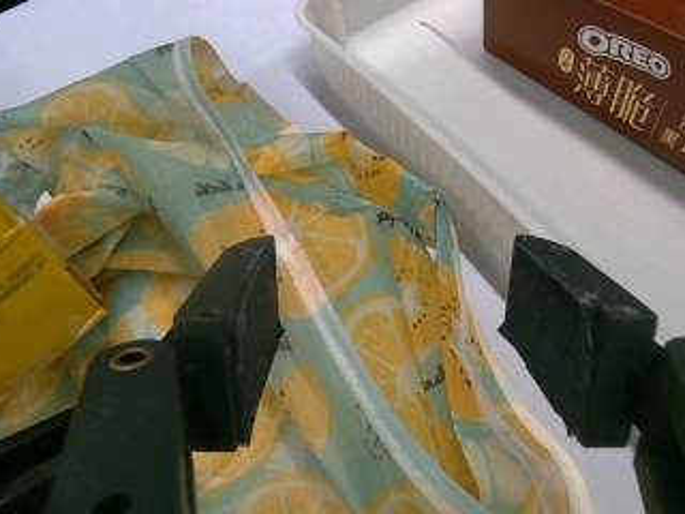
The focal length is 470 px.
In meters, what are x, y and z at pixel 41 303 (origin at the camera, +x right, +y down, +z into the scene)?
(-0.100, 0.015, 0.160)

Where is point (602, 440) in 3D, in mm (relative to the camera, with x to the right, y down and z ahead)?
(42, 29, 72)

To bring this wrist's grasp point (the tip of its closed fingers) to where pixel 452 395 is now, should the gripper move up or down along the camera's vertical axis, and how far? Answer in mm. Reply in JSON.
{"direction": "down", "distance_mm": 31}

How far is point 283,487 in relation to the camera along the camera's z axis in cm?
16.4

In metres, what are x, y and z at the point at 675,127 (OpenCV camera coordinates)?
(0.130, -0.051, 0.174)

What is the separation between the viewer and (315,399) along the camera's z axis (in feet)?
0.36

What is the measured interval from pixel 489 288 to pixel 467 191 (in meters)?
0.04

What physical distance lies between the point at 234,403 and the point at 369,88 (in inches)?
6.68

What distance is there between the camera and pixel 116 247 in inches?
8.46

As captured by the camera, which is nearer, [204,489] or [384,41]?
[204,489]

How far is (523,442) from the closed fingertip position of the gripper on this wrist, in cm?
5.7

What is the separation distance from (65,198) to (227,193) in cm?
7.5

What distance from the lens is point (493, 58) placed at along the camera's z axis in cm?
24.5

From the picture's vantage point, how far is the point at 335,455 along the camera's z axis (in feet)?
0.34

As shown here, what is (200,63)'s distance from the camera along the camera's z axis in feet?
0.56

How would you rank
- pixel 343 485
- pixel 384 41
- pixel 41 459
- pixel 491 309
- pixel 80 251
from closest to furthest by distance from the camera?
pixel 41 459
pixel 343 485
pixel 491 309
pixel 80 251
pixel 384 41

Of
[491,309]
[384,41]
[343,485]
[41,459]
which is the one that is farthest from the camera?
[384,41]

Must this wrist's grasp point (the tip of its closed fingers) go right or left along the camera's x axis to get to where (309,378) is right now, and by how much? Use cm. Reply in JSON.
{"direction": "left", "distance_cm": 2.3}

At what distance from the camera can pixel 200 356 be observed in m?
0.07

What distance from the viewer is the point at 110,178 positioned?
0.625ft

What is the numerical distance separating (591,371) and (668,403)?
11 mm

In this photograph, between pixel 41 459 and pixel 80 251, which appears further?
pixel 80 251

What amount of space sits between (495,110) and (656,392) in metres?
0.19

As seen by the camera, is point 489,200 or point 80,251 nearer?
point 489,200

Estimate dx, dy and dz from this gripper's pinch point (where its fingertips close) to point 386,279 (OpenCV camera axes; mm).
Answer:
(-2, 0, 27)

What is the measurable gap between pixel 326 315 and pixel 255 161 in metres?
0.10

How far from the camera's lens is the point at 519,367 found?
0.17 metres
